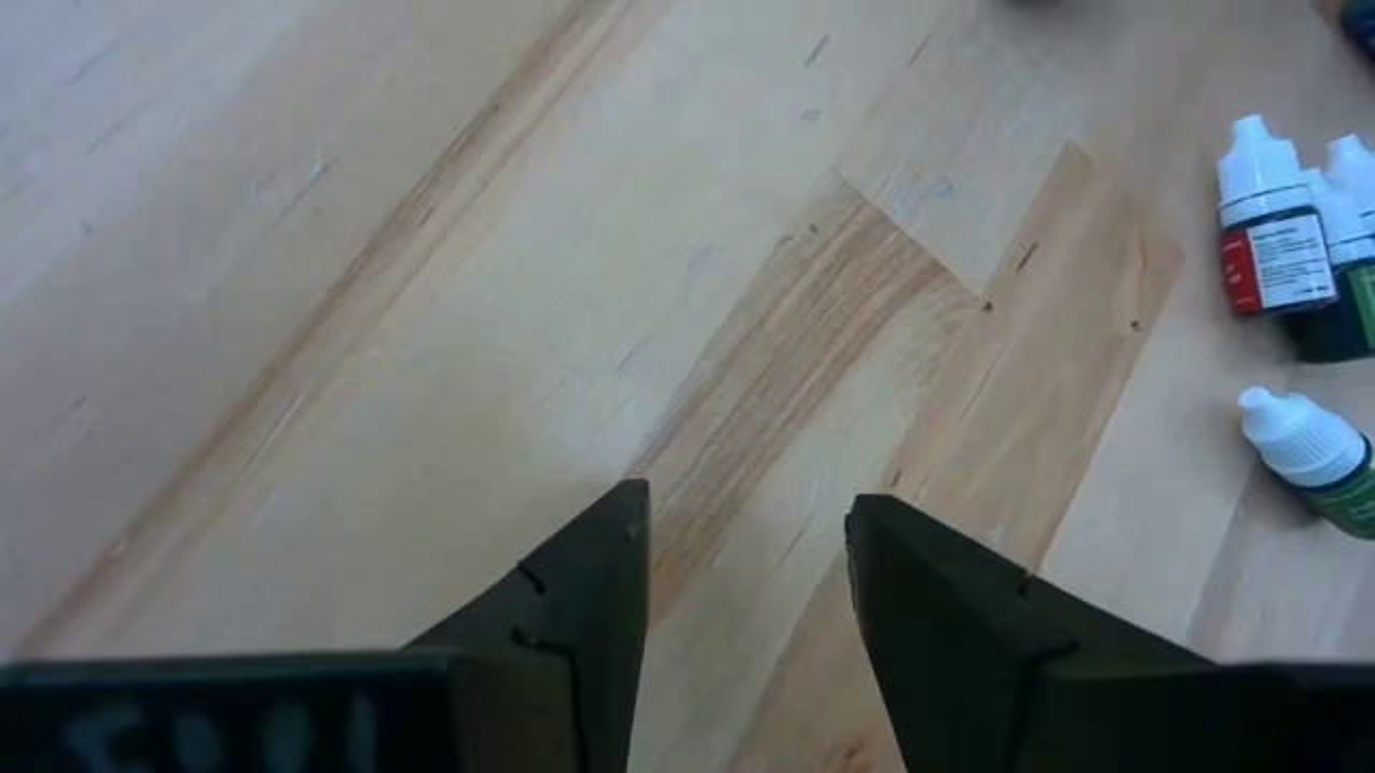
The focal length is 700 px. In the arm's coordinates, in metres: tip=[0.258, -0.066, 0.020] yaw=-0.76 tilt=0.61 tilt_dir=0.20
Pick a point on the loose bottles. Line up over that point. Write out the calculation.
Loose bottles: pixel (1287, 241)
Spot straight below the gripper: (712, 511)
Error right in the image ≈ 0.133 m
Error up in the image ≈ 0.060 m
Image right, in the arm's axes = (cos(yaw), sin(yaw)) = (cos(-0.76), sin(-0.76)) = (0.725, -0.689)
Image up, in the arm's axes = (-sin(yaw), cos(yaw)) = (0.689, 0.725)
Move = error right × image right + error up × image up = 0.133 × (0.725, -0.689) + 0.060 × (0.689, 0.725) = (0.138, -0.048) m
New position = tip + move = (0.258, -0.066) + (0.138, -0.048) = (0.396, -0.114) m
Length of the move = √(0.138² + (-0.048)²) = 0.146 m
Already lined up (within 0.02 m)? 0.146 ≥ 0.02, so no
